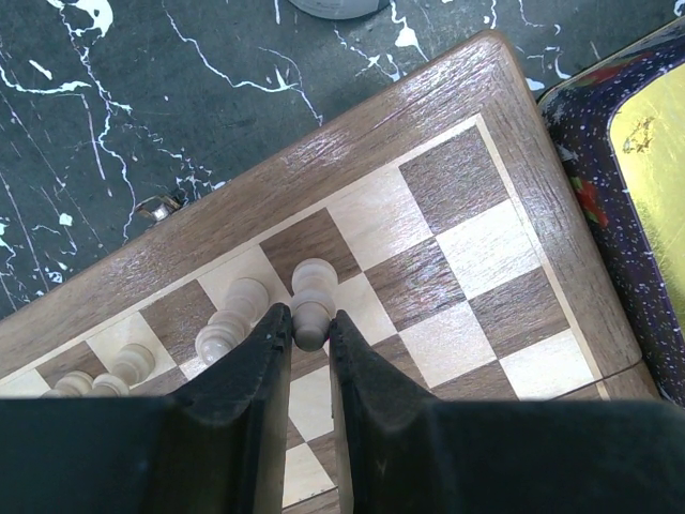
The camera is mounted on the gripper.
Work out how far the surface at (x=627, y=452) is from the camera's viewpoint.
That's 3.2 cm.
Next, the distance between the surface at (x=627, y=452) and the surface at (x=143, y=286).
roughly 18.6 cm
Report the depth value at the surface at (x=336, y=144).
Depth: 17.0 cm.
